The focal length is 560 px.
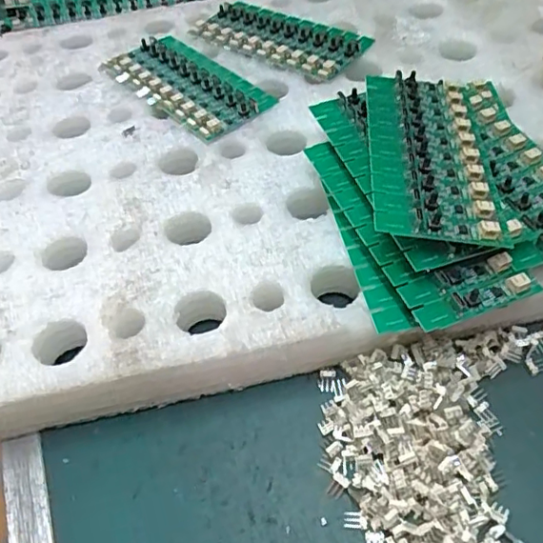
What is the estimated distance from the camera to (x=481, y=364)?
279 millimetres

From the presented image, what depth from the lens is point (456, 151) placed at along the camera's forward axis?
0.981 feet

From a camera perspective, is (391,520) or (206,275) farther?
(206,275)

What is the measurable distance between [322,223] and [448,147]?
7.8cm

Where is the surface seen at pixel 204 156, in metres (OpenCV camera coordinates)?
(-0.043, -0.073, 0.358)

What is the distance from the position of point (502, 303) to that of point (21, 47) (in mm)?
437

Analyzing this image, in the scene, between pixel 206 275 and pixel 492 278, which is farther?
pixel 206 275

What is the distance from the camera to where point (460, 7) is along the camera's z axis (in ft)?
1.454

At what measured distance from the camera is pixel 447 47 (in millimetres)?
413

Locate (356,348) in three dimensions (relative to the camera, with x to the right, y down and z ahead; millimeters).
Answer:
(42, 38, 279)

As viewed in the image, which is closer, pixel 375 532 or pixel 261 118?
pixel 375 532

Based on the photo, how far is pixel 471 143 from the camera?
30.0 cm

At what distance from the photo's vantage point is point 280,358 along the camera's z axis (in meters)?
0.272

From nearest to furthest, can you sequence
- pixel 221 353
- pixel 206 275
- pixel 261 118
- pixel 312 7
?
pixel 221 353, pixel 206 275, pixel 261 118, pixel 312 7

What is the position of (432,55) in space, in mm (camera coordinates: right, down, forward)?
(117, -156, 409)

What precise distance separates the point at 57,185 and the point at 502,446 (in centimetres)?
29.3

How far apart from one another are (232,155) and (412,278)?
0.494 ft

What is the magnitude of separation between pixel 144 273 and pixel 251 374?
7.8cm

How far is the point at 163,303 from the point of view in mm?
286

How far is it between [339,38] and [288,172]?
5.86 inches

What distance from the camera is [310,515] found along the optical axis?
0.245 metres

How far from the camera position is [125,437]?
0.279 metres

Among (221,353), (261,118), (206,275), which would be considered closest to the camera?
(221,353)
